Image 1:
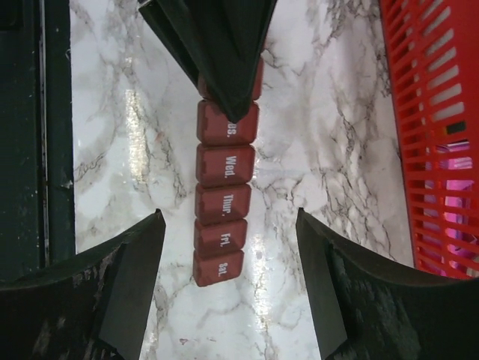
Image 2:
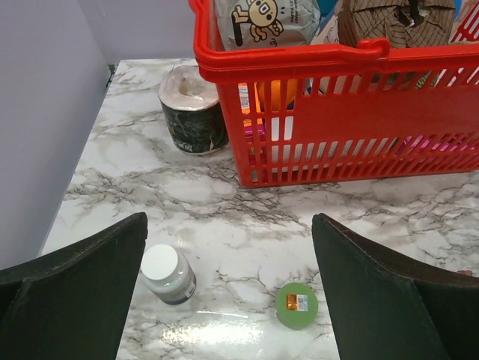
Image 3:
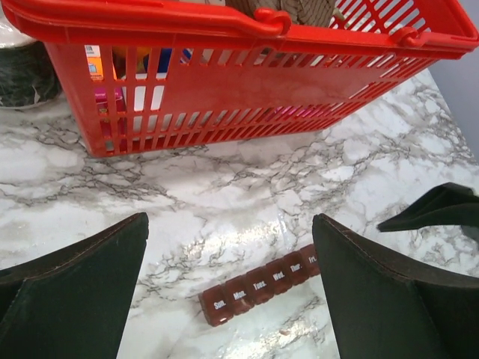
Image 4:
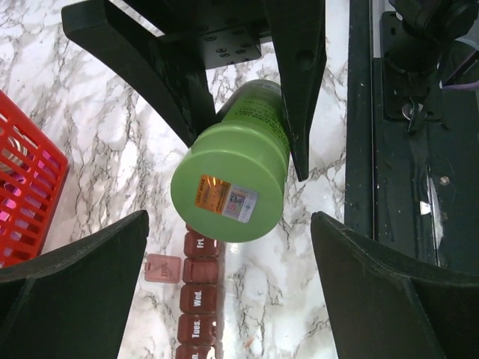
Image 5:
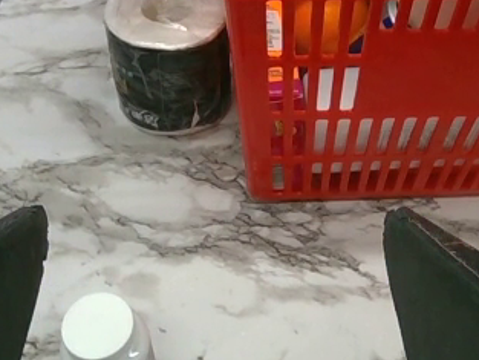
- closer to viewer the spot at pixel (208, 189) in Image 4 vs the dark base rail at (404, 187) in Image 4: the spot at pixel (208, 189) in Image 4
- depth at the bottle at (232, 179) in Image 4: 0.123 m
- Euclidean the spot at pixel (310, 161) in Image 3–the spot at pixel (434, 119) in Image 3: 0.420 m
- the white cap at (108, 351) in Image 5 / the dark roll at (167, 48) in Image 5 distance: 0.228 m
